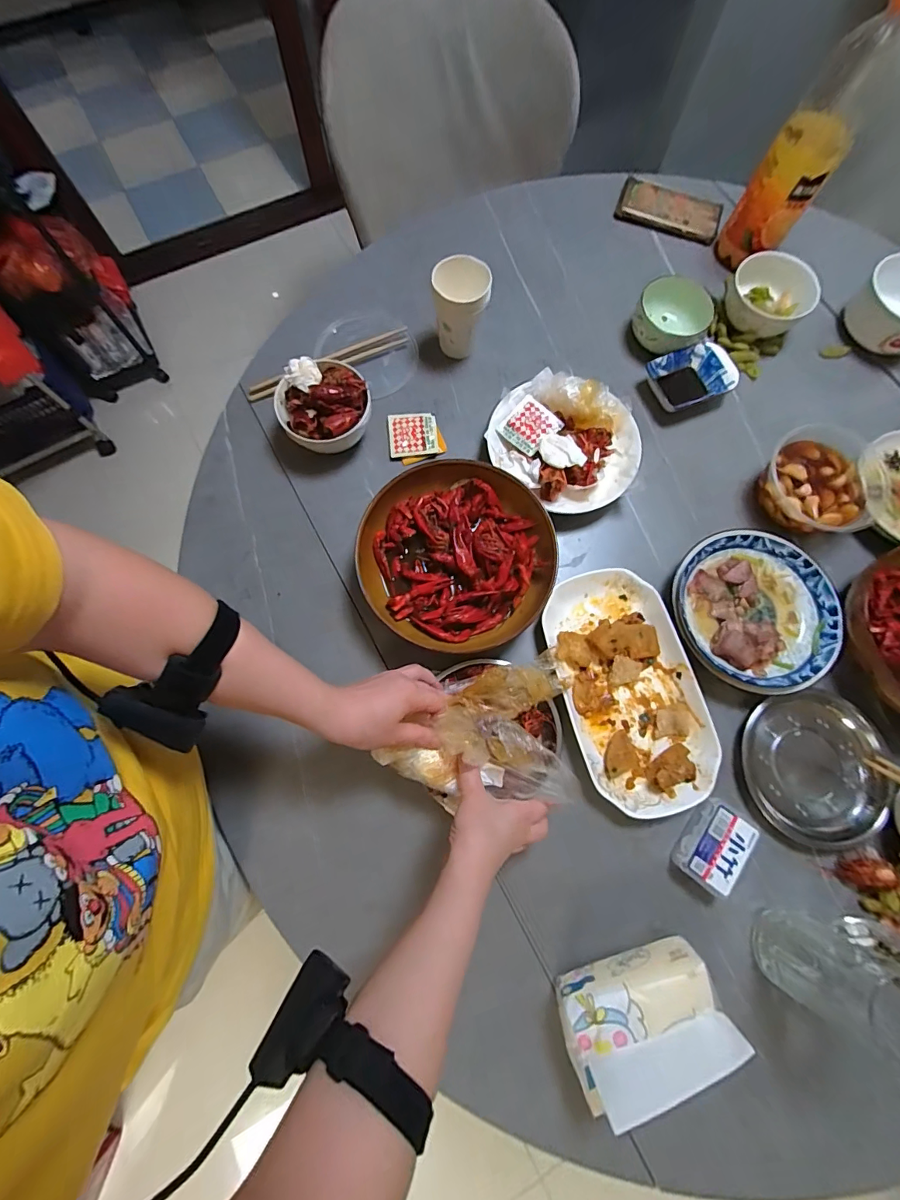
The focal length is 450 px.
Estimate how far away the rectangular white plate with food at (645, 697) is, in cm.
52.8
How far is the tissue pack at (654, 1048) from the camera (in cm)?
41.9
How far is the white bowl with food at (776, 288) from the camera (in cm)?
65.5
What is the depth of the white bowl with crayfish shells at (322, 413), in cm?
57.9
